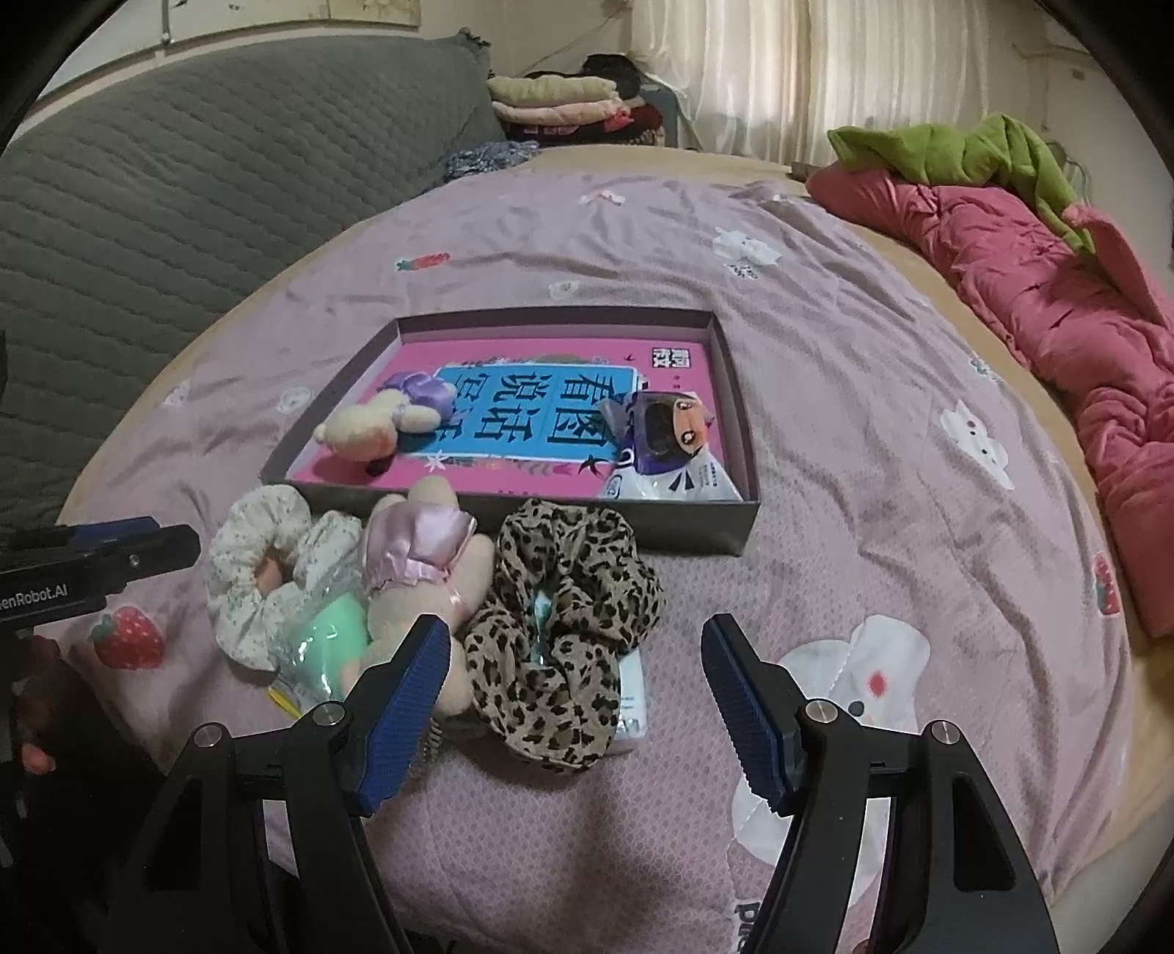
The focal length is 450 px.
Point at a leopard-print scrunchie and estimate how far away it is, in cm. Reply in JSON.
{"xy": [556, 713], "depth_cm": 14.9}
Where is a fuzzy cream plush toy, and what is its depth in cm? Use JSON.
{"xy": [425, 561], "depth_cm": 17.1}
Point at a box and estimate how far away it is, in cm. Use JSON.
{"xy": [556, 452], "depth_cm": 28.5}
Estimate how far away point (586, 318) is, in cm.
37.9
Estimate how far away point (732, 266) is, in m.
0.47
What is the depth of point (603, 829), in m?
0.15
